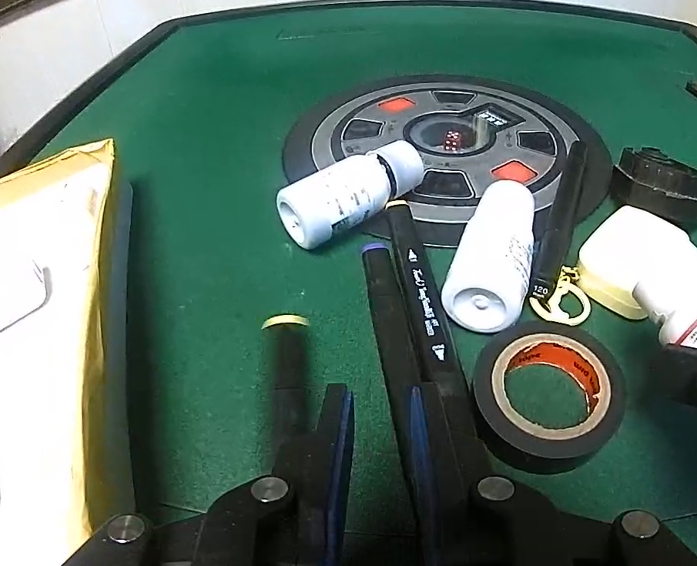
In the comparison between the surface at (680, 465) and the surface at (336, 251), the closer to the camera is the surface at (680, 465).
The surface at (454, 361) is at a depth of 17.0 cm.
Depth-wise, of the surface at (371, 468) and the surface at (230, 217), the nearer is the surface at (371, 468).
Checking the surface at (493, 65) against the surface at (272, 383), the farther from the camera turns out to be the surface at (493, 65).
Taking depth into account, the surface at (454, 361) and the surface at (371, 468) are 4.9 cm apart.
